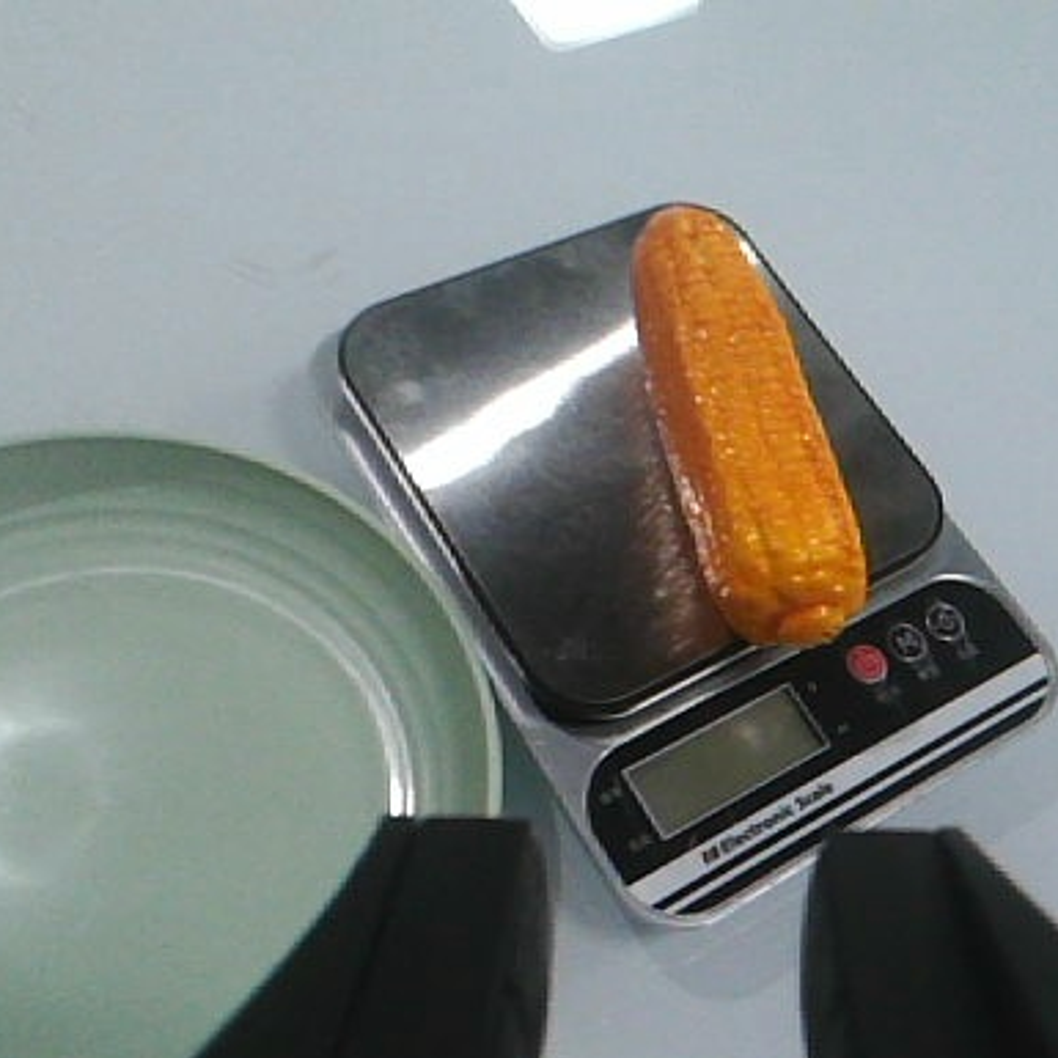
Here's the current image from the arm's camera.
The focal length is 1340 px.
[request] Let me know the depth of the plate seen at x=130, y=680. (in m) Round it.
[reply] 0.36
[request] Determine the distance from the scale seen at x=704, y=754 to the corn seen at x=765, y=507. (in m) Round it.
[reply] 0.07
[request] the corn seen at x=765, y=507, width
(in m) Round it.
[reply] 0.04
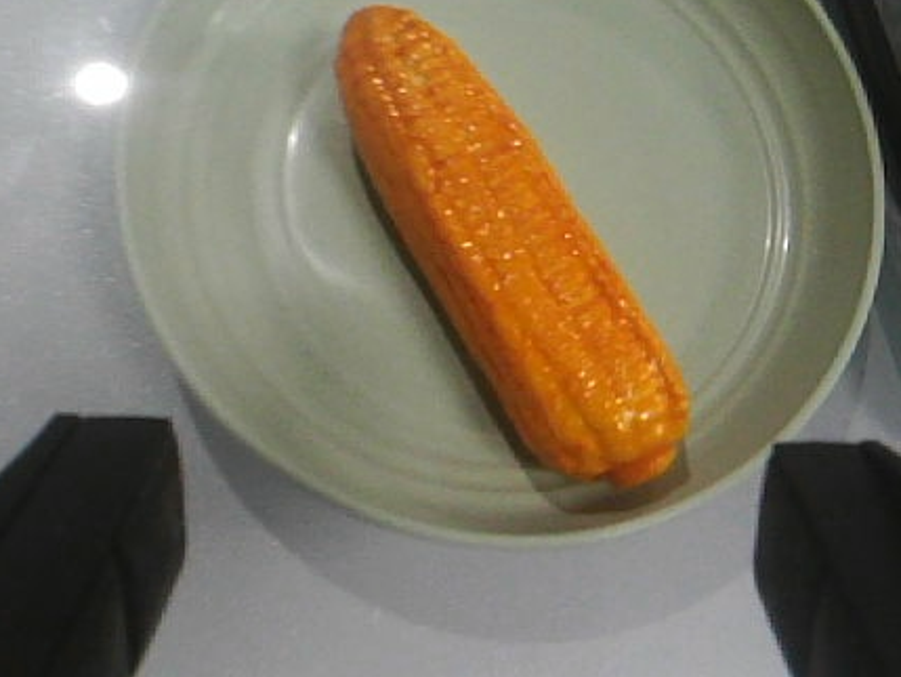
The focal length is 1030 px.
[request] Let me know the depth of the plate seen at x=679, y=76. (in m) Round it.
[reply] 0.30
[request] Determine the distance from the plate seen at x=679, y=76 to the corn seen at x=580, y=371. (in m) Round it.
[reply] 0.11
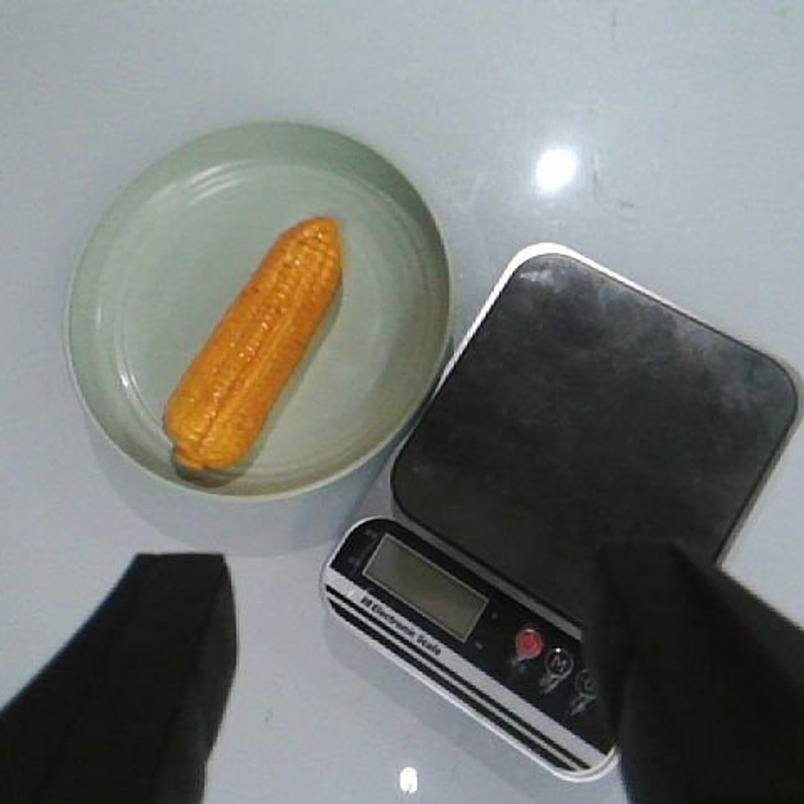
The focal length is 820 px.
[request] Let me know the depth of the scale seen at x=590, y=417. (in m) Round it.
[reply] 0.36
[request] Determine the distance from the corn seen at x=221, y=401 to the scale seen at x=590, y=417. (in m) Round it.
[reply] 0.17
